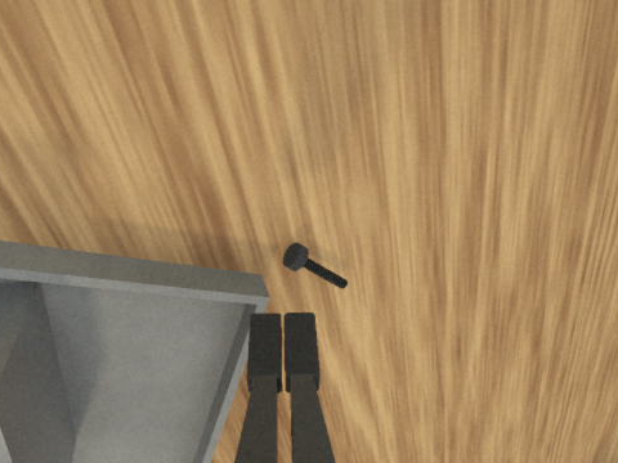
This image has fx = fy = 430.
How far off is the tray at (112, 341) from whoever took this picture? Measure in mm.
151 millimetres
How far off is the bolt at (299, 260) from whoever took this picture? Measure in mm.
149 millimetres
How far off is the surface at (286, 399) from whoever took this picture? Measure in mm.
196 millimetres
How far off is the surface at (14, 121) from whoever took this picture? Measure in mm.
113 millimetres
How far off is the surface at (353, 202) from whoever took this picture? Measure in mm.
156 millimetres
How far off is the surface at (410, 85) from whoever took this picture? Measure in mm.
141 millimetres
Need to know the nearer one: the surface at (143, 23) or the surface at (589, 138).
The surface at (143, 23)
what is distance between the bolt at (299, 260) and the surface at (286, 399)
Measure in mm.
81 millimetres
